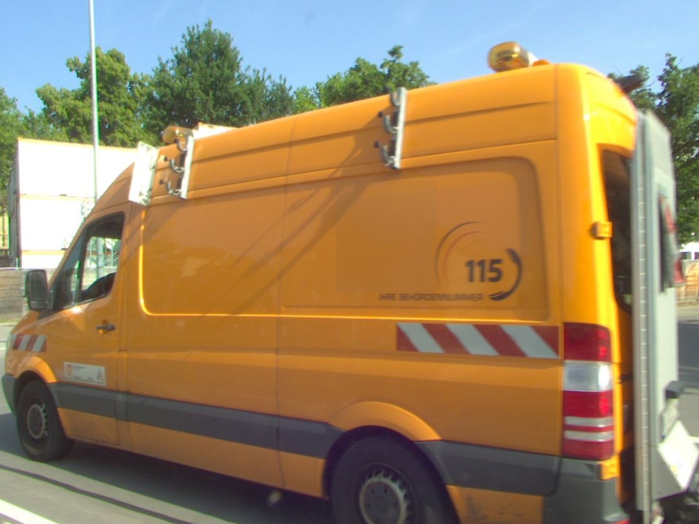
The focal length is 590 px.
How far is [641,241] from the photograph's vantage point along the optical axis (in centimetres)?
257

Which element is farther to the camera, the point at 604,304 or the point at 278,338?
the point at 278,338

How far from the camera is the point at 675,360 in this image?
99.8 inches

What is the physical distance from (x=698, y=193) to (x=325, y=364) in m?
2.01

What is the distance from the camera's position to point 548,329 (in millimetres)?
2611

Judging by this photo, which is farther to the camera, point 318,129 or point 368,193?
point 318,129

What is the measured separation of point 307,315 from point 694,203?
2047 mm

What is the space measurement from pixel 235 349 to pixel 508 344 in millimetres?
1837

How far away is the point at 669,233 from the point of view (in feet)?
8.26

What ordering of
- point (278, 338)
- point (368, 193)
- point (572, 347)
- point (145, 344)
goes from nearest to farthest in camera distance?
point (572, 347), point (368, 193), point (278, 338), point (145, 344)

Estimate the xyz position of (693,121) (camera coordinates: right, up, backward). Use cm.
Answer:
(151, 59, -260)

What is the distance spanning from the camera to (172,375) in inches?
162

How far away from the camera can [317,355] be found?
3.39 metres

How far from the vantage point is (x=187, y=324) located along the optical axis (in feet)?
13.3

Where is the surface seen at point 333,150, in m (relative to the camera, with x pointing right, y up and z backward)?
(-0.09, 0.63, -3.52)

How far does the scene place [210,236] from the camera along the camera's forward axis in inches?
159

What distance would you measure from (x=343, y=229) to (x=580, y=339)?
1.47 m

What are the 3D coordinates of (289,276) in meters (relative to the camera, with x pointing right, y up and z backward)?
(-0.36, -0.08, -3.58)

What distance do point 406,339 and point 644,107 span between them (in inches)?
62.6

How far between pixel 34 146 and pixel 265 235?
3281 centimetres

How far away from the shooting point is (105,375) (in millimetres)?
4606

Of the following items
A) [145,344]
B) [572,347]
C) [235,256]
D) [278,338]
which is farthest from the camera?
[145,344]

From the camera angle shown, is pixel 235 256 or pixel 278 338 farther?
pixel 235 256
